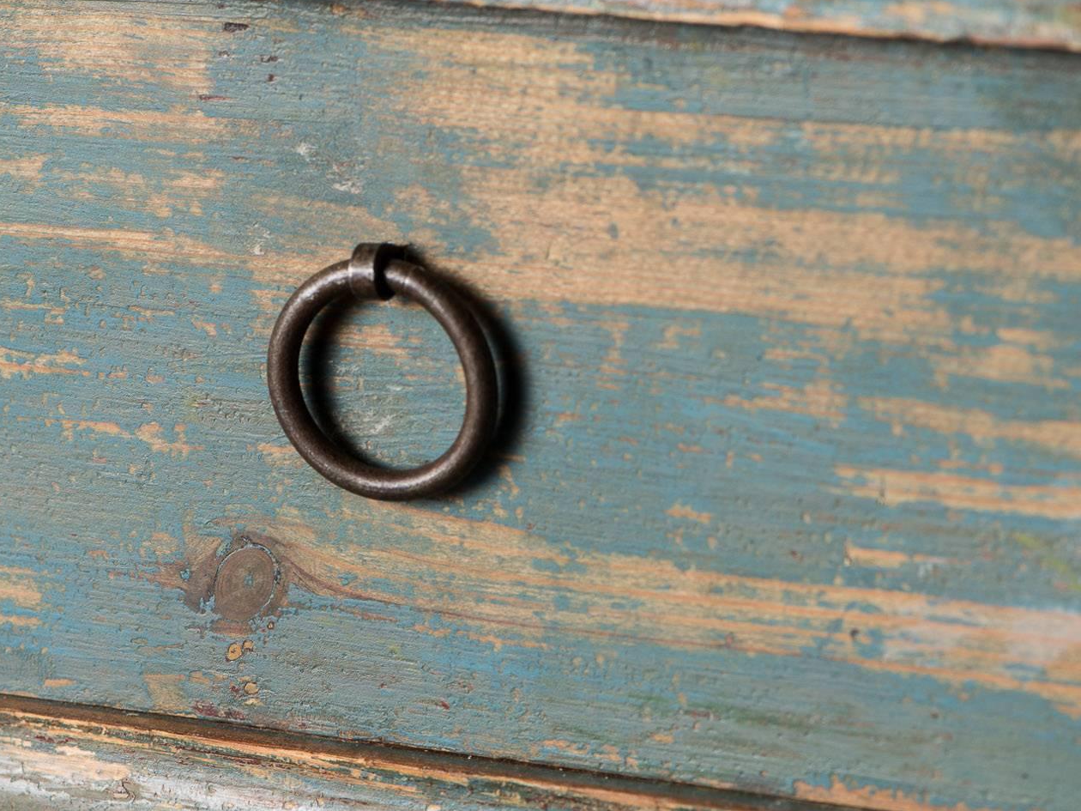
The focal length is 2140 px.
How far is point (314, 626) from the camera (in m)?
0.420
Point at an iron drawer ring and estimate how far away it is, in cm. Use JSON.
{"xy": [456, 326], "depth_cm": 38.3}
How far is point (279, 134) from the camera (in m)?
0.397
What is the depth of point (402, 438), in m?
0.407
